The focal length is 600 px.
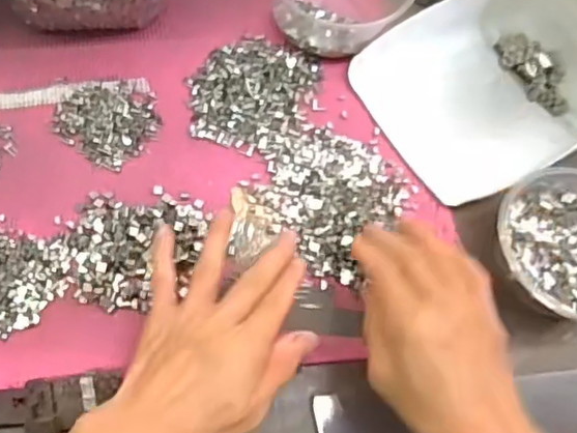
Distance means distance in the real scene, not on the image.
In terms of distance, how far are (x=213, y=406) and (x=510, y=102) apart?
1.161ft

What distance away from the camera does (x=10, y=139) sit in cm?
43.2

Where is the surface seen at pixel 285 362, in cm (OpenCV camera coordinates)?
(-0.3, 8.5, 35.9)

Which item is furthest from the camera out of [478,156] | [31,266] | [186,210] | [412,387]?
[478,156]

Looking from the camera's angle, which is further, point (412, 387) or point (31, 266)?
point (31, 266)

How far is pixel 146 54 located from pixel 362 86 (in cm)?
17.6

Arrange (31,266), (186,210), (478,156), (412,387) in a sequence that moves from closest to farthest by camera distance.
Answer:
(412,387) < (31,266) < (186,210) < (478,156)

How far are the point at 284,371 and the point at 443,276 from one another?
0.357ft

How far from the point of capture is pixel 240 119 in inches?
18.43

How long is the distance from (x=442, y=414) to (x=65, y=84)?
0.354 m

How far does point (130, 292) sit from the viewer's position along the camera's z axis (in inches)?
15.62

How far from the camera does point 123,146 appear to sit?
44.5cm

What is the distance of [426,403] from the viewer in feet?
1.108

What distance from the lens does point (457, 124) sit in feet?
1.670

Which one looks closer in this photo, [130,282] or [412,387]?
[412,387]

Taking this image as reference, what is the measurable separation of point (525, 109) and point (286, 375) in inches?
12.23

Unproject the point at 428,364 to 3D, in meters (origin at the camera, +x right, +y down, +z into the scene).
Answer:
(0.071, 0.078, 0.337)

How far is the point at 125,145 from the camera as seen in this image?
0.446 m

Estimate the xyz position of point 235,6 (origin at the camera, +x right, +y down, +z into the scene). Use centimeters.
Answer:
(-4.7, -17.9, 51.8)

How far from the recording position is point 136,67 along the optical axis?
482 millimetres

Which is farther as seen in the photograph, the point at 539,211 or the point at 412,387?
the point at 539,211

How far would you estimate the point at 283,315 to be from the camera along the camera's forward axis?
1.222ft

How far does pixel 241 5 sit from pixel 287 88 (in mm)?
94
